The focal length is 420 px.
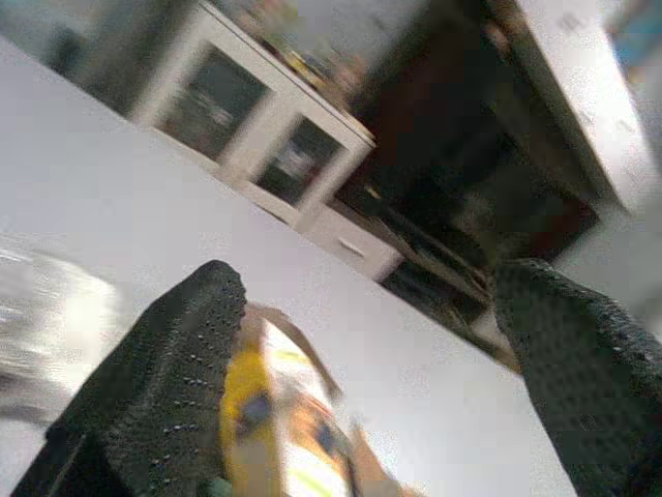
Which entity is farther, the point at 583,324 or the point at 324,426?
the point at 324,426

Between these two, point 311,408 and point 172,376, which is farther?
point 311,408

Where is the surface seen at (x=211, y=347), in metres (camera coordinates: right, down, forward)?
(-0.024, 0.020, 0.082)

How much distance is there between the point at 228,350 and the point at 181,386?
0.025 metres

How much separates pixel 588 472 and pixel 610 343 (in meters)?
0.022

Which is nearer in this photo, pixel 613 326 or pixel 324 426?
pixel 613 326

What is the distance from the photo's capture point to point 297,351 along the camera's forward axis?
0.294m

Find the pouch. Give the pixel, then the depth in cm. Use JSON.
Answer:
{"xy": [274, 415], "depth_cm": 22.1}

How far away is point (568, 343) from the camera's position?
3.01 inches

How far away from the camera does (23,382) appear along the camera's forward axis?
18.8 centimetres

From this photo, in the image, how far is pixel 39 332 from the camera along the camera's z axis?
0.185 metres

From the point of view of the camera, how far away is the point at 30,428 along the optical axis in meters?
0.203

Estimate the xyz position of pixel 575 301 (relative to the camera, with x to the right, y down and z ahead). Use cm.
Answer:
(4.5, 1.0, 7.7)

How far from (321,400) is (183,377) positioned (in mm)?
199

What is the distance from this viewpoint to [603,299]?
0.250 feet

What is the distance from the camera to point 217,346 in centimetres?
8.6

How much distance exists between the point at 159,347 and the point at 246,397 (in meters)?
0.191

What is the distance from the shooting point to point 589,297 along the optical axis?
77 millimetres
